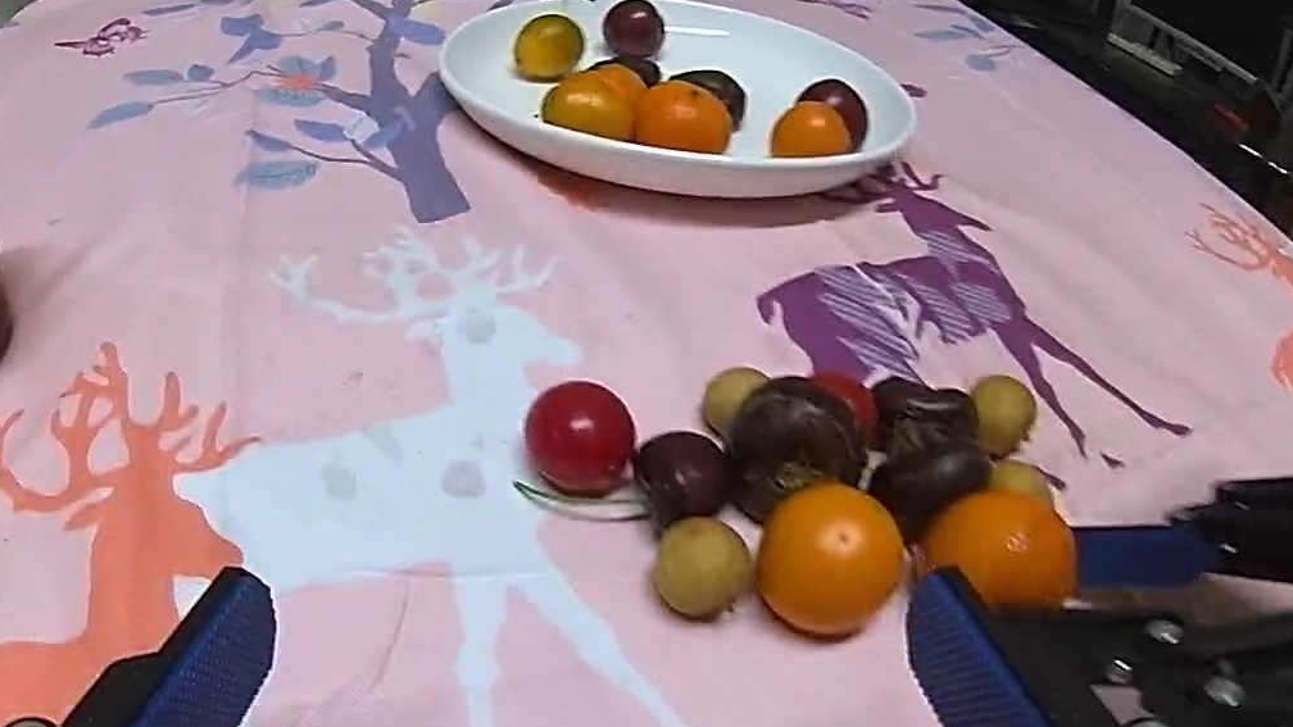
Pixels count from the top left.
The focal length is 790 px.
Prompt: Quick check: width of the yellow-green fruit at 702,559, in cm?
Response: Around 2.4 cm, I'd say.

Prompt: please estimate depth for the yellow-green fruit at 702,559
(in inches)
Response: Looks like 7.1 in.

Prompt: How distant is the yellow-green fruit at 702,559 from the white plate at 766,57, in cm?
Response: ~38.6 cm

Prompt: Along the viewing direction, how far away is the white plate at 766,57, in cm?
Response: 47.0 cm or so.

